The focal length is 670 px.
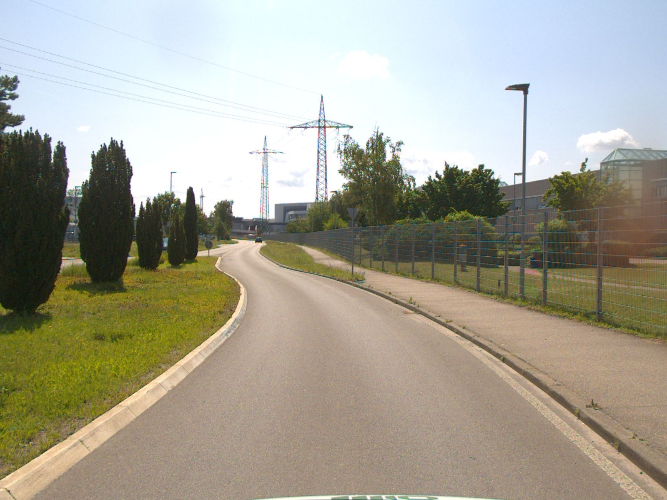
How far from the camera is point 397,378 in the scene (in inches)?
312

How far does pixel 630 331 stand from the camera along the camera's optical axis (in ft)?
35.8

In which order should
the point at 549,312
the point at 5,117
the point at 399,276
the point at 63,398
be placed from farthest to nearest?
1. the point at 5,117
2. the point at 399,276
3. the point at 549,312
4. the point at 63,398

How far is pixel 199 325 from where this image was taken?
11681 mm

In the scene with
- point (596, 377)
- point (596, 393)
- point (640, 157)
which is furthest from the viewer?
point (640, 157)

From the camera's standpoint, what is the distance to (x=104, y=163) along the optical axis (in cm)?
1900

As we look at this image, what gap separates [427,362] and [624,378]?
254cm

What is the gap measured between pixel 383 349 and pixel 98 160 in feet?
40.2

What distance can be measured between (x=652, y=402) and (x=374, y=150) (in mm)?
42521

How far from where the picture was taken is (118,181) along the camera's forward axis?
19.1 m

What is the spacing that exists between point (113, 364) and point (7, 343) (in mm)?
2625

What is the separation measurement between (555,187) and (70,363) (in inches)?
1330

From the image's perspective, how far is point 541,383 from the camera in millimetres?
7598

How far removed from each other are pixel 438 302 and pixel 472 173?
51.0 m

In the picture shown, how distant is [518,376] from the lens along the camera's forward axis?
806 centimetres

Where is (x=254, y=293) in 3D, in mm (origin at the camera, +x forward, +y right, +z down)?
(19943, -2338, 1233)

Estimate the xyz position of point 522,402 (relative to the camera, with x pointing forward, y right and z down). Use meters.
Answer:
(6.78, 1.91, 1.47)

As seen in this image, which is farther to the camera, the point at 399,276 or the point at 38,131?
the point at 399,276

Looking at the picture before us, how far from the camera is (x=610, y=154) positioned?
253 feet

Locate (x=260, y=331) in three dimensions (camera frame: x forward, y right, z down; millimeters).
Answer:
(12020, -1304, 1374)

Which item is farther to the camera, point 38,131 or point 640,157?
point 640,157

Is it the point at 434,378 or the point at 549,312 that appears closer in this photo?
the point at 434,378

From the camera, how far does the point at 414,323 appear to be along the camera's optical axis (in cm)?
1365
